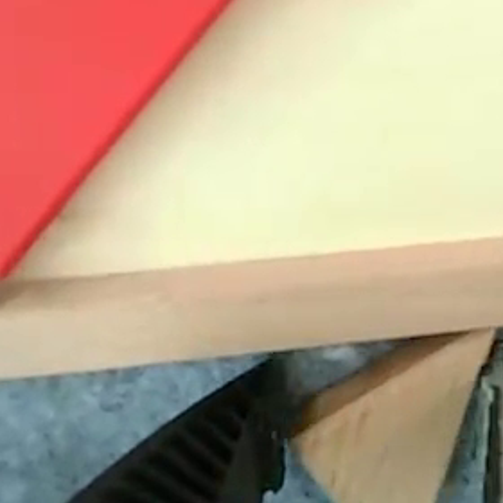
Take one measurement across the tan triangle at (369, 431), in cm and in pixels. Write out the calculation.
Real size ≈ 2.3 cm
Edges: (303, 408), (449, 459)
Apparent size = √((449 − 303)² + (459 − 408)²) = 155 px
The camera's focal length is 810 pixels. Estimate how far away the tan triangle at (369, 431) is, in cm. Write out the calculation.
Distance = focal length × real size ÷ apparent size = 810 × 2.3 ÷ 155 = 12.0 cm
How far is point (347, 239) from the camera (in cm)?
10.6
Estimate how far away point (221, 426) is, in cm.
11.0
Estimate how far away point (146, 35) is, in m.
0.086
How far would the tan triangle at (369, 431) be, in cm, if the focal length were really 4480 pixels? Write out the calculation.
Distance = focal length × real size ÷ apparent size = 4480 × 2.3 ÷ 155 = 66.5 cm
